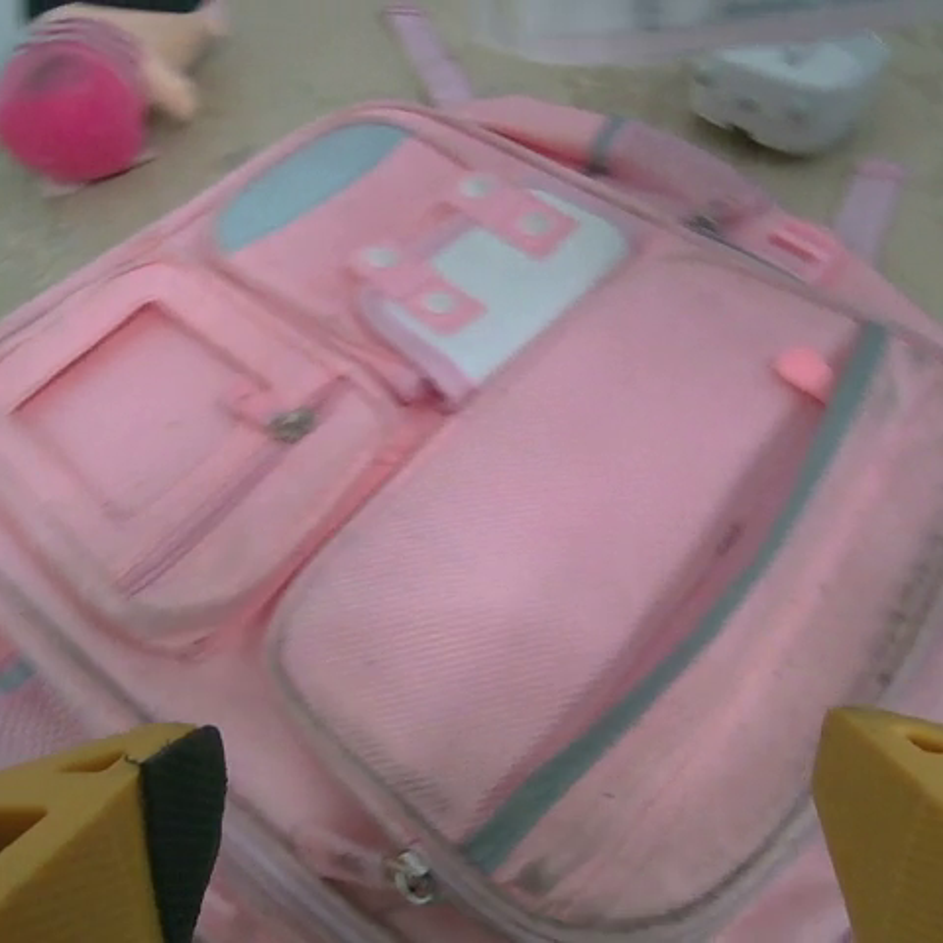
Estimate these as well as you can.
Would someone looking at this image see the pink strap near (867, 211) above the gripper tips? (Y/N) Y
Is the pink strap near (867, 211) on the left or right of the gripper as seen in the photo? right
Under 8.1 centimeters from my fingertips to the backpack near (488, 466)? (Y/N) N
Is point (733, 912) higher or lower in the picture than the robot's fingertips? lower
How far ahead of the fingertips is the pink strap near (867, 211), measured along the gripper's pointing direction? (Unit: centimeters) 36.5
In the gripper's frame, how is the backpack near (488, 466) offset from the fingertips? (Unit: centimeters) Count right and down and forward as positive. -0.8, 3.5, 15.2
